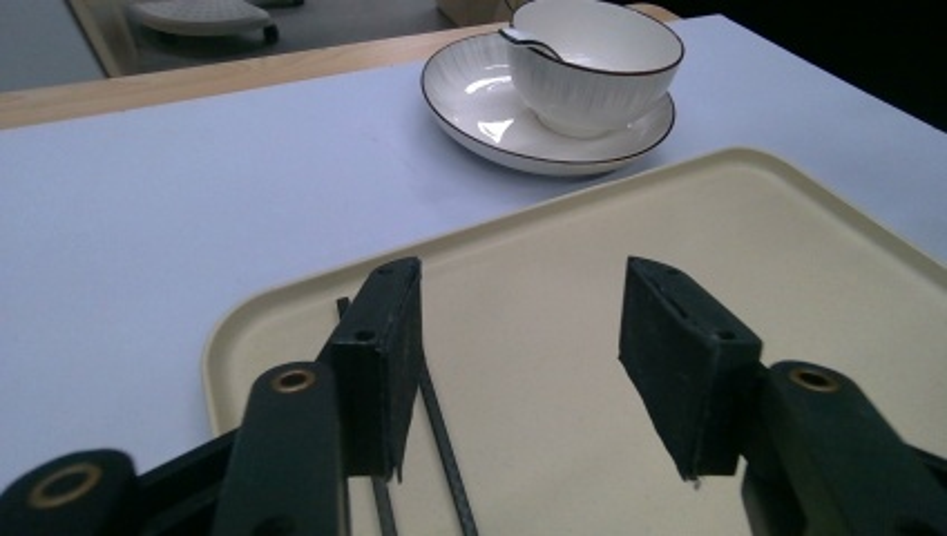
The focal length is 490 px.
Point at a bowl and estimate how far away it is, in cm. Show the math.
Pixel: (592, 90)
Edges: (510, 69), (677, 69)
Apparent span = 677 - 510 = 167 px
Physical span ≈ 10.2 cm
Depth = focal length * physical span / apparent span = 490 * 10.2 / 167 = 29.9 cm
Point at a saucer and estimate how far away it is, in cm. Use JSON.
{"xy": [481, 112], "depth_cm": 35.9}
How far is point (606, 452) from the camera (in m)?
0.202
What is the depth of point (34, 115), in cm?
36.2
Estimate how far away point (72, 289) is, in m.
0.238
